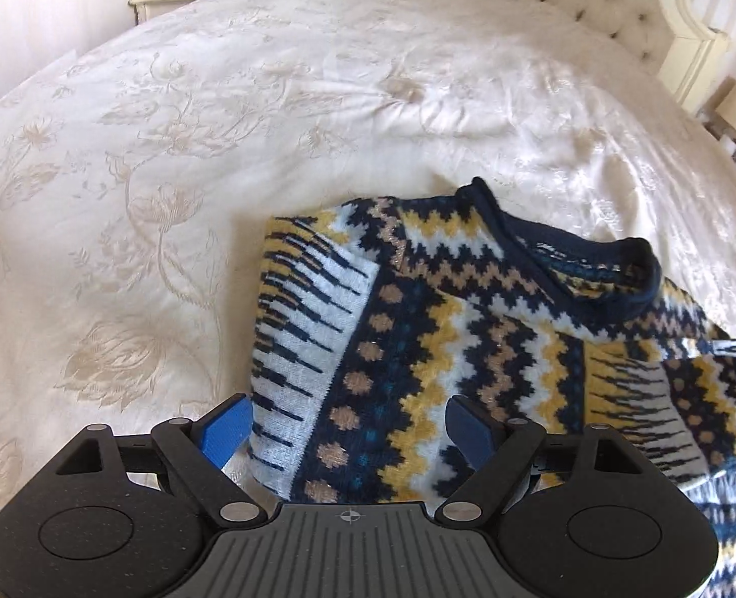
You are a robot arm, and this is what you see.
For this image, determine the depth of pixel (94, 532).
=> Roughly 4.2 centimeters from the viewpoint.
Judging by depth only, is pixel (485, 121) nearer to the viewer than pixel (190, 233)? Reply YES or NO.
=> NO.
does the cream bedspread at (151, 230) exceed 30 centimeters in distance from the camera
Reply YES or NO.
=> NO.
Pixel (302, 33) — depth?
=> Pixel (302, 33) sits about 43.3 centimeters away.
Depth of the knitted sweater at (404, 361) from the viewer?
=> Maybe 18.3 centimeters.
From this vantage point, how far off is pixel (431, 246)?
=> It's roughly 23.7 centimeters from the lens.
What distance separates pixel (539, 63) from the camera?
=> About 61.4 centimeters from the camera.
